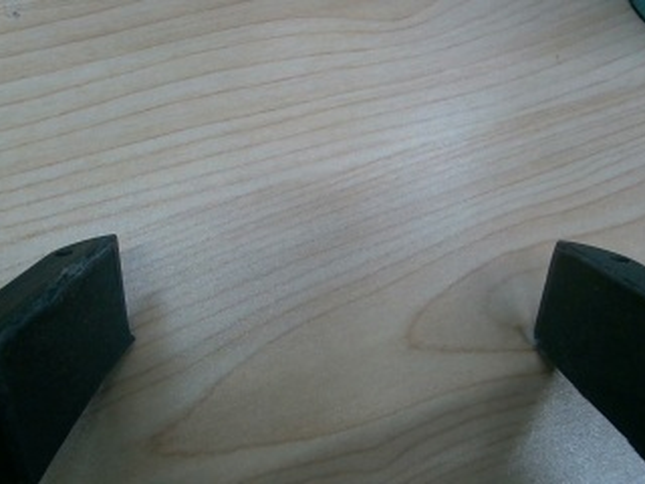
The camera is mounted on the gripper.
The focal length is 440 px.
(1) Quick one: the point at (293, 420) or the point at (494, 182), which is farther out from the camera?
Solution: The point at (494, 182)
(2) please estimate depth for the point at (287, 370)
Solution: 9.3 centimetres
(3) Measure how far the point at (186, 29) and the point at (462, 128) are from each other.
Solution: 8.9 centimetres
(4) Estimate depth: the point at (186, 29).
Solution: 13.4 centimetres
(5) Answer this for the image: the point at (416, 398) closer to the camera than the point at (462, 128)?
Solution: Yep
(6) From where this photo was taken, how far away is the point at (77, 364)?
Solution: 6.7 centimetres
